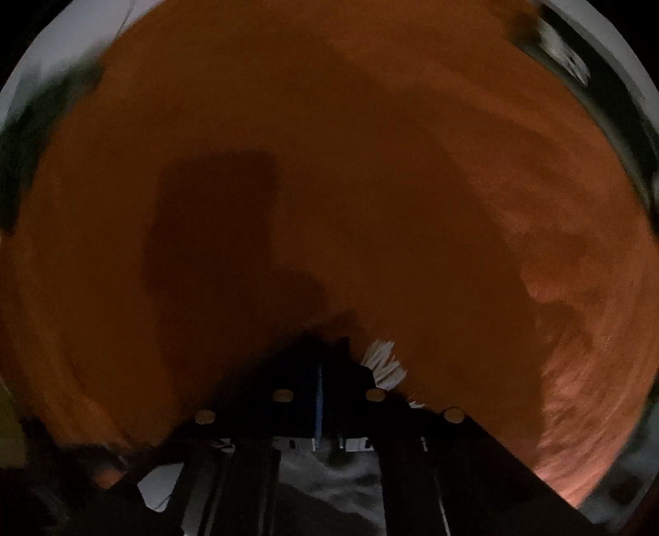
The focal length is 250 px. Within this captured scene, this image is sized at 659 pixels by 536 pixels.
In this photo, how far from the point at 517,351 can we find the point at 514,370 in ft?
0.050

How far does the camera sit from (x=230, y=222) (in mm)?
148

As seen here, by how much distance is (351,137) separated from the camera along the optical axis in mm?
149

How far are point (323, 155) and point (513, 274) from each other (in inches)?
6.55

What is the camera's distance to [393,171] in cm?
15.0

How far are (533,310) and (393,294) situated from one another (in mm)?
127

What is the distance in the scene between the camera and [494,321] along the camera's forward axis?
0.160 meters

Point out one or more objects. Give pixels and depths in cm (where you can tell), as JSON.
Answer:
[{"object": "white label", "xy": [385, 366]}, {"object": "blanket", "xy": [329, 144], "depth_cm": 14.9}]

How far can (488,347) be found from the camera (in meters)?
0.159

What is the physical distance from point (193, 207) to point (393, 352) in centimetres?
16.5

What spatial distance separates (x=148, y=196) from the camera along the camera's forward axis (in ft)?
0.487

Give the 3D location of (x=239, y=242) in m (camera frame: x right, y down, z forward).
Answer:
(-0.055, -0.022, 0.147)

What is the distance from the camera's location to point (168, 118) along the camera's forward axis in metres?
0.152

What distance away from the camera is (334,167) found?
149 millimetres

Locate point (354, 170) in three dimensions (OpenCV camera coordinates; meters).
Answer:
(0.016, -0.067, 0.149)
